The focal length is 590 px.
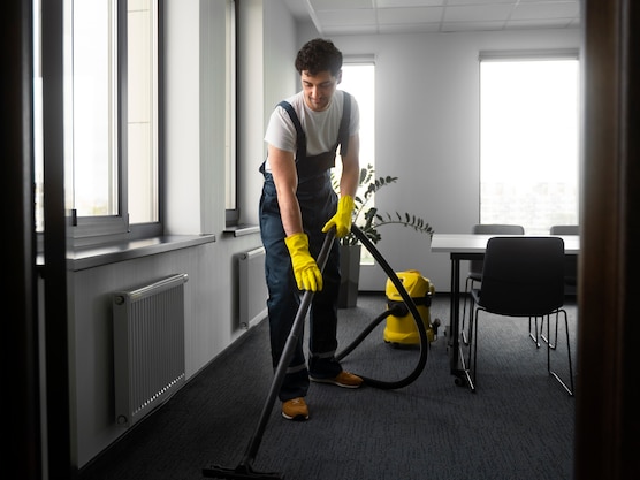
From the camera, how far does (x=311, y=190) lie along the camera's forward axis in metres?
2.30

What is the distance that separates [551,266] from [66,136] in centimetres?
199

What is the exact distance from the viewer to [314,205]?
7.55 ft

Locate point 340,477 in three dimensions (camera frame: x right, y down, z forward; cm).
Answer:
(5, 65, 162)

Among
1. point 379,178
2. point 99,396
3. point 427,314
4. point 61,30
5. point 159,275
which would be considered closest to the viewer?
point 61,30

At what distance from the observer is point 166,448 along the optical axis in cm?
182

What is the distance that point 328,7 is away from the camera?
14.2 feet

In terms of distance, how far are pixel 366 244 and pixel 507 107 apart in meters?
3.31

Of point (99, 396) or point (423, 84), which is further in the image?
point (423, 84)

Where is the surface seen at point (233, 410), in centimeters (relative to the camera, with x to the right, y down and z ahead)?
(-32, 62, 217)

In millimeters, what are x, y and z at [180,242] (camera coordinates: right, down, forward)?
(-533, 9, 2249)

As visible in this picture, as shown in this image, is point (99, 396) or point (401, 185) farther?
point (401, 185)

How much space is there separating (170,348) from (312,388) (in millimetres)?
651

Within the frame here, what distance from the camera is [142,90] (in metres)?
2.46

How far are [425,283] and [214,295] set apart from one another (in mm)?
1109

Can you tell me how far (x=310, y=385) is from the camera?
8.19 ft

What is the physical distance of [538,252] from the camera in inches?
91.5

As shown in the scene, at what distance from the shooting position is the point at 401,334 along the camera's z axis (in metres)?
3.11

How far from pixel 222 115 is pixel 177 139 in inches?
16.4

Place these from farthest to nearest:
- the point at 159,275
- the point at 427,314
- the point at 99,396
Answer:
the point at 427,314
the point at 159,275
the point at 99,396

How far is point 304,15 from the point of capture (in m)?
4.80

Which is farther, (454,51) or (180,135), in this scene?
(454,51)

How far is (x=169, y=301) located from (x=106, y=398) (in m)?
0.42
